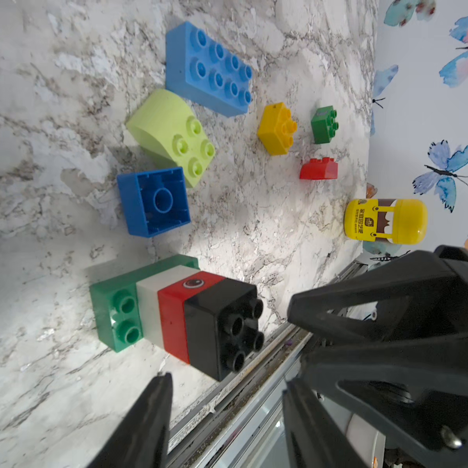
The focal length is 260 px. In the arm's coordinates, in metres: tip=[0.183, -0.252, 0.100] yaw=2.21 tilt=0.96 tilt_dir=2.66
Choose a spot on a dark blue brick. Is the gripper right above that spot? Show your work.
Dark blue brick: pixel (153, 200)
Where the gripper would land: (118, 332)
Error right in the image ≈ 0.021 m
Error up in the image ≈ 0.065 m
Image right, in the arm's axes = (cos(yaw), sin(yaw)) = (cos(2.21), sin(2.21)) = (-0.597, 0.803)
Image up, in the arm's axes = (-sin(yaw), cos(yaw)) = (-0.803, -0.597)
Move = error right × image right + error up × image up = 0.021 × (-0.597, 0.803) + 0.065 × (-0.803, -0.597) = (-0.065, -0.022) m
New position = tip + move = (0.183, -0.252) + (-0.065, -0.022) = (0.118, -0.274) m
Distance to move = √((-0.065)² + (-0.022)²) = 0.069 m
Lined up (within 0.02 m)? 0.069 ≥ 0.02, so no
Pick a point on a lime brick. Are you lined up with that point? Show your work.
Lime brick: pixel (171, 133)
Where the gripper would land: (118, 332)
Error right in the image ≈ 0.036 m
Error up in the image ≈ 0.102 m
Image right, in the arm's axes = (cos(yaw), sin(yaw)) = (cos(2.21), sin(2.21)) = (-0.597, 0.803)
Image up, in the arm's axes = (-sin(yaw), cos(yaw)) = (-0.803, -0.597)
Move = error right × image right + error up × image up = 0.036 × (-0.597, 0.803) + 0.102 × (-0.803, -0.597) = (-0.103, -0.032) m
New position = tip + move = (0.183, -0.252) + (-0.103, -0.032) = (0.080, -0.284) m
Distance to move = √((-0.103)² + (-0.032)²) = 0.108 m
Lined up (within 0.02 m)? 0.108 ≥ 0.02, so no
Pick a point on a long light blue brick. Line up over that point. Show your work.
Long light blue brick: pixel (208, 69)
Where the gripper would land: (118, 332)
Error right in the image ≈ 0.061 m
Error up in the image ≈ 0.143 m
Image right, in the arm's axes = (cos(yaw), sin(yaw)) = (cos(2.21), sin(2.21)) = (-0.597, 0.803)
Image up, in the arm's axes = (-sin(yaw), cos(yaw)) = (-0.803, -0.597)
Move = error right × image right + error up × image up = 0.061 × (-0.597, 0.803) + 0.143 × (-0.803, -0.597) = (-0.151, -0.036) m
New position = tip + move = (0.183, -0.252) + (-0.151, -0.036) = (0.032, -0.288) m
Distance to move = √((-0.151)² + (-0.036)²) = 0.155 m
Lined up before the move (within 0.02 m)? 0.155 ≥ 0.02, so no
